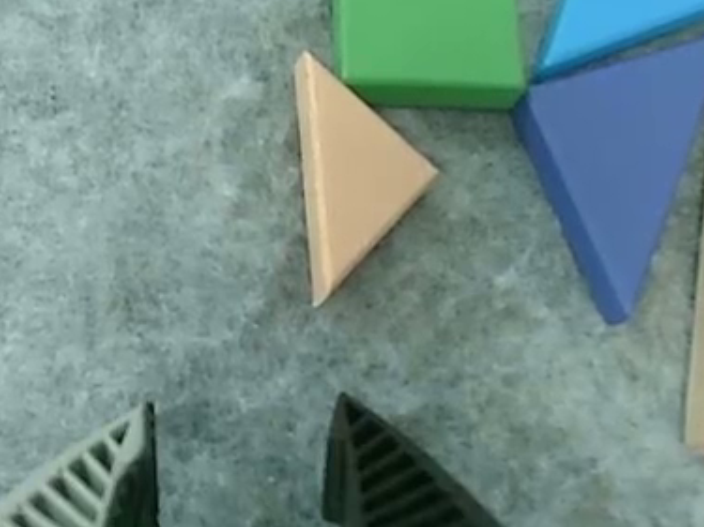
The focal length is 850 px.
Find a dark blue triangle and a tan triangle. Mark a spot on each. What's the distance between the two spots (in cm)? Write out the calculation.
Dark blue triangle: pixel (609, 132), depth: about 16.2 cm
Tan triangle: pixel (367, 175), depth: about 15.3 cm
Gap in the image plane: about 4.8 cm
Depth gap = 16.2 - 15.3 = 0.9 cm
Total distance = sqrt(gap in the image plane^2 + depth gap^2) = sqrt(4.8^2 + 0.9^2) = 4.9 cm
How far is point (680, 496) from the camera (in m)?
0.156
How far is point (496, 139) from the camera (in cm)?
16.8
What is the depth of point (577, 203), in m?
0.158
